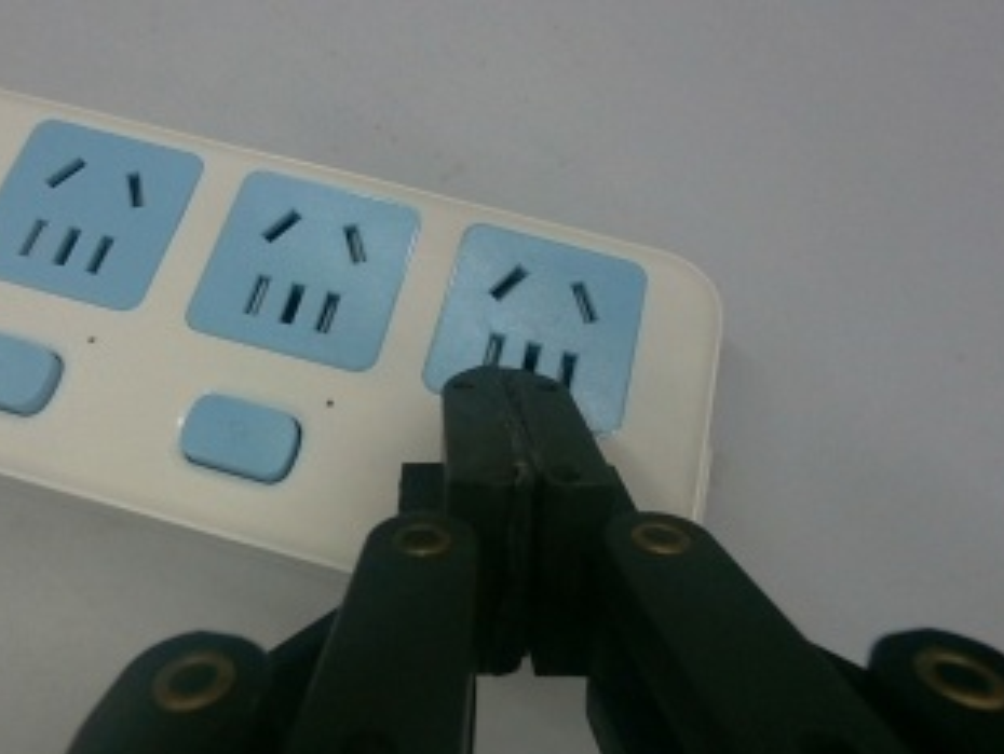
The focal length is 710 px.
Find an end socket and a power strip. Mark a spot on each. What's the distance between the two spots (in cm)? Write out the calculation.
End socket: pixel (536, 309), depth: about 12.3 cm
Power strip: pixel (153, 389), depth: about 11.6 cm
Gap across the image: about 6.5 cm
Depth gap = 12.3 - 11.6 = 0.7 cm
Total distance = sqrt(gap across the image^2 + depth gap^2) = sqrt(6.5^2 + 0.7^2) = 6.5 cm
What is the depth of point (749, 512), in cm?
14.1
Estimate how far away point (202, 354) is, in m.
0.118
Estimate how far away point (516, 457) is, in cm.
8.0
